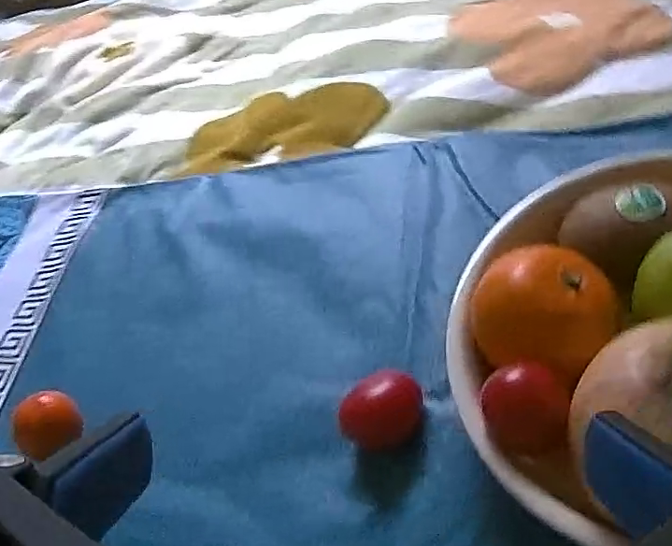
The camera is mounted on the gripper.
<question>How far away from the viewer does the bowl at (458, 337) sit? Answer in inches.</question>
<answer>Roughly 10.4 in.</answer>
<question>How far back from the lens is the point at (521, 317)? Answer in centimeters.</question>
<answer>Roughly 24.6 cm from the viewpoint.</answer>
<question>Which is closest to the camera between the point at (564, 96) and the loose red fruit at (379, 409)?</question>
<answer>The loose red fruit at (379, 409) sits closer.</answer>
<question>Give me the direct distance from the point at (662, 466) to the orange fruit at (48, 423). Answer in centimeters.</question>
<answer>They're about 28.0 cm apart.</answer>
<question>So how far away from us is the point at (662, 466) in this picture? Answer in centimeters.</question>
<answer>About 9.6 cm.</answer>
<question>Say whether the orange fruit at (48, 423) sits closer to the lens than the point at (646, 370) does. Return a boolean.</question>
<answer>False</answer>
